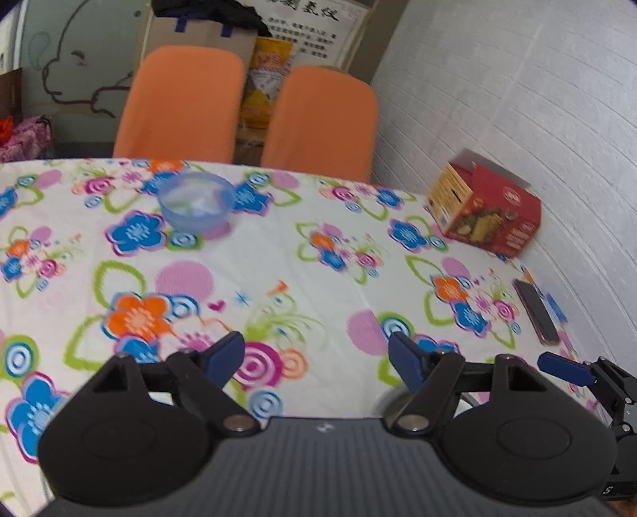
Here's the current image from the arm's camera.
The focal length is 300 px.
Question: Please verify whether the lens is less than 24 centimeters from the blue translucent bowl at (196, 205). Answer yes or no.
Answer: No.

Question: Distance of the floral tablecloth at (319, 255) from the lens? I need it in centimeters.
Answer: 38.6 centimeters.

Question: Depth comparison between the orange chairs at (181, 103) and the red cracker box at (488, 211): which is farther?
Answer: The orange chairs.

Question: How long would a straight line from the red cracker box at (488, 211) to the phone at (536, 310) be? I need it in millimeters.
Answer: 218 millimeters.

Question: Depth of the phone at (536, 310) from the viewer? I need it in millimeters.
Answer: 468 millimeters.

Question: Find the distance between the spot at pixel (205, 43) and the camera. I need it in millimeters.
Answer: 776 millimeters.

